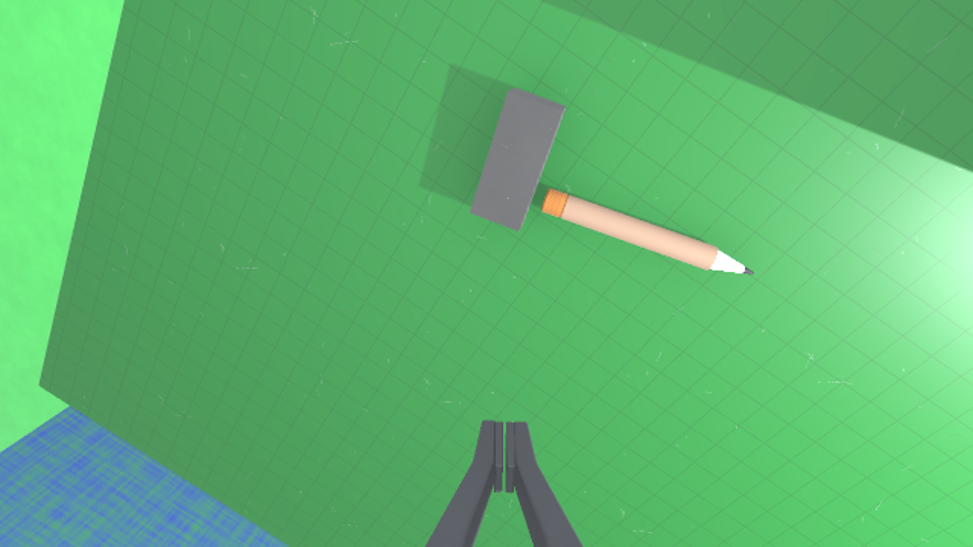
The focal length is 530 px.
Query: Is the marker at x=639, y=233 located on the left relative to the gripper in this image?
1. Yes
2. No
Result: 2
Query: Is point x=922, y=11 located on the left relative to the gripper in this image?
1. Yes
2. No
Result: 2
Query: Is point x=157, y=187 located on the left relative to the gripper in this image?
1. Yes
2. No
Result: 1
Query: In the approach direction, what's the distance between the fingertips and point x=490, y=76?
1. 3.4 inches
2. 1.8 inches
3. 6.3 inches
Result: 3
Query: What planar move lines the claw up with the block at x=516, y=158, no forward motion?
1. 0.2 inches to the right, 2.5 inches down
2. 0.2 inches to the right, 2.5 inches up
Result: 2
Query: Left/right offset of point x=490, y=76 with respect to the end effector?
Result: 0.3 inches to the left.
